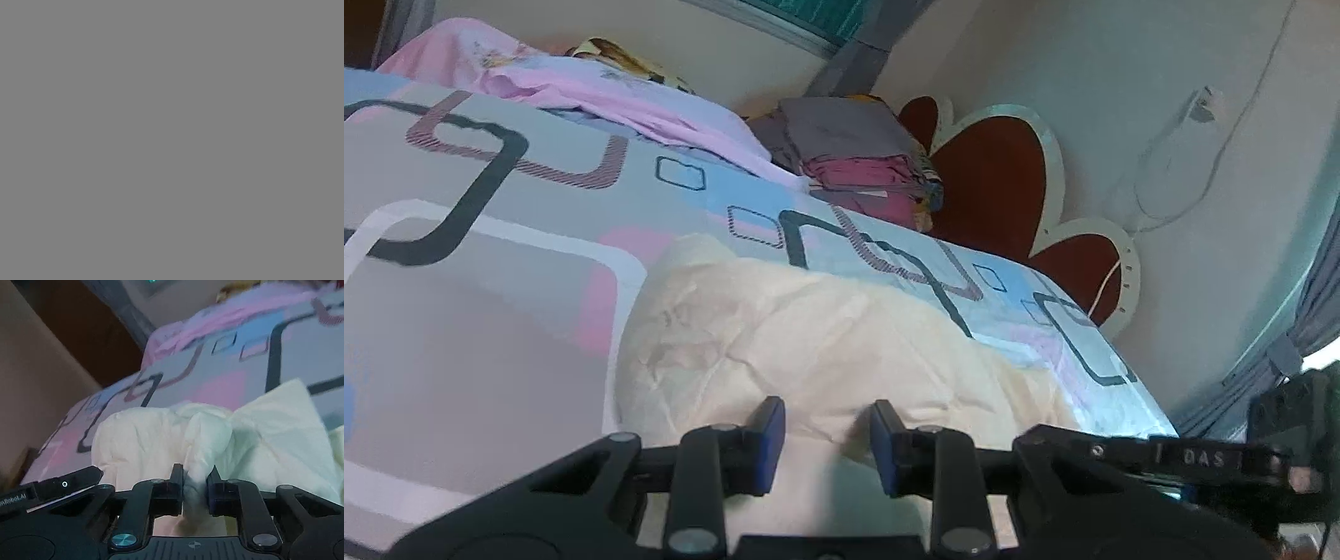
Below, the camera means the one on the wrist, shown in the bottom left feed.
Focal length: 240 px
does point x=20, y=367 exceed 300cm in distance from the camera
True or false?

false

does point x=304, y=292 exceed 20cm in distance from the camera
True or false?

true

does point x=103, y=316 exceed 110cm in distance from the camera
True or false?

true

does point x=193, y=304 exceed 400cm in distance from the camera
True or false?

false

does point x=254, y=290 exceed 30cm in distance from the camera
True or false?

true

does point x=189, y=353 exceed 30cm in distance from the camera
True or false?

true

